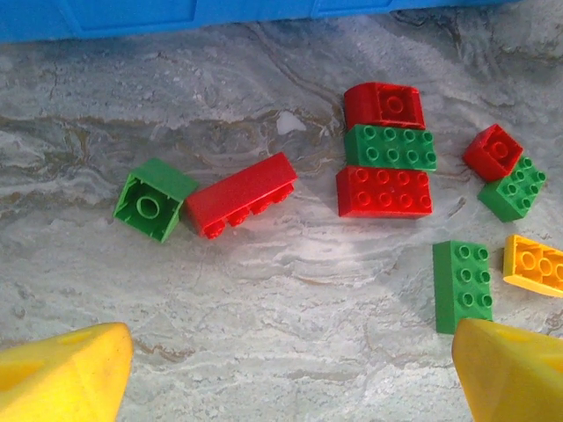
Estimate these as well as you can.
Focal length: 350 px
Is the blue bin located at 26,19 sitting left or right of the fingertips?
left
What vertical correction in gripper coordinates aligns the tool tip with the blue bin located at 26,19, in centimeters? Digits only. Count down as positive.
-8.5
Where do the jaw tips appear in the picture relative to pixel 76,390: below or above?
above
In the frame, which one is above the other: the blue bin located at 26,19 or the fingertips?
the blue bin located at 26,19
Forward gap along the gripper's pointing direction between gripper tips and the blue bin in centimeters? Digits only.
13.2
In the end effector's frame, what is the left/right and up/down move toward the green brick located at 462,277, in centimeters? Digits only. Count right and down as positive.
(11.6, 6.8)
